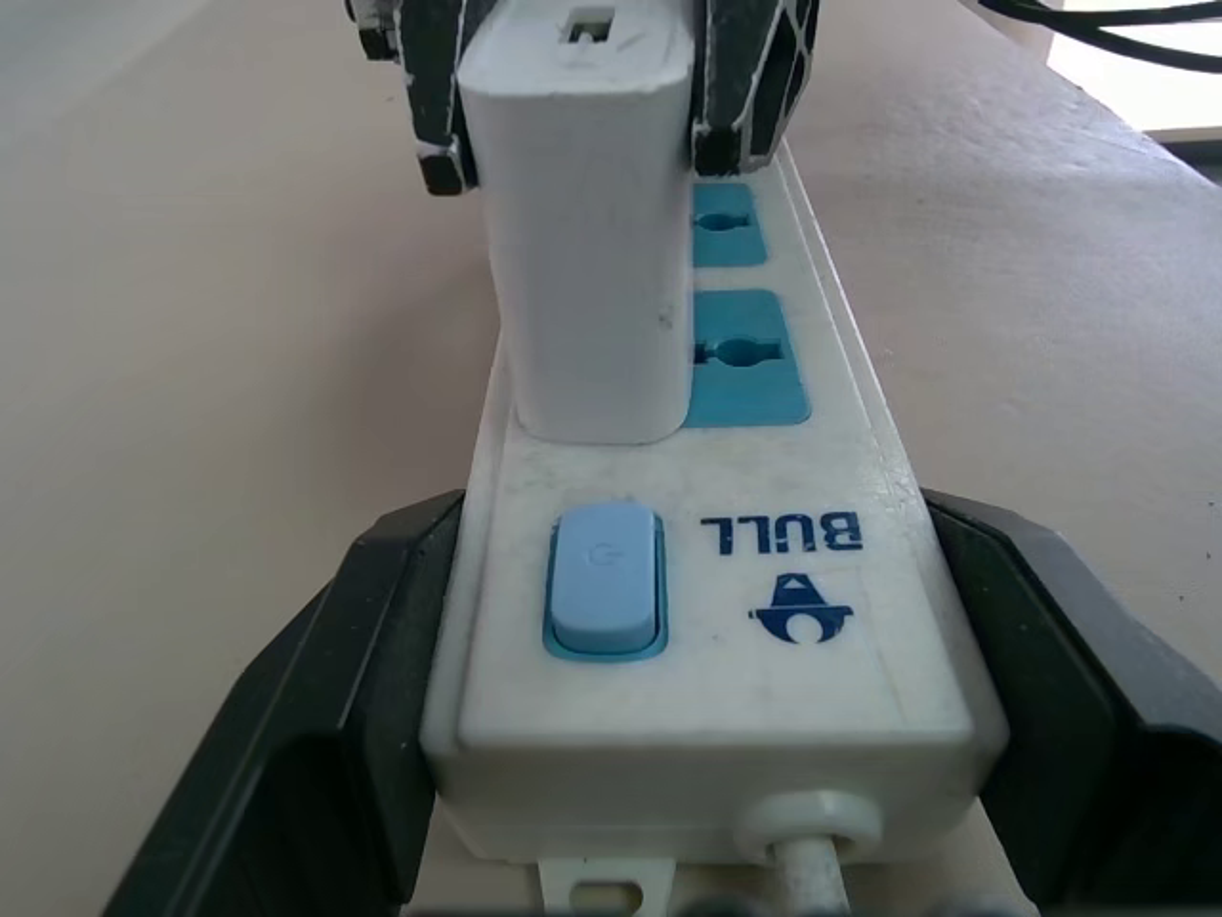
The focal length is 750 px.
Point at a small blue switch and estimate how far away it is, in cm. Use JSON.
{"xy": [604, 612], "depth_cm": 7.7}
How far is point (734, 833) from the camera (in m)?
0.080
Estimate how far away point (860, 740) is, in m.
0.070
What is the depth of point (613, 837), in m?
0.082
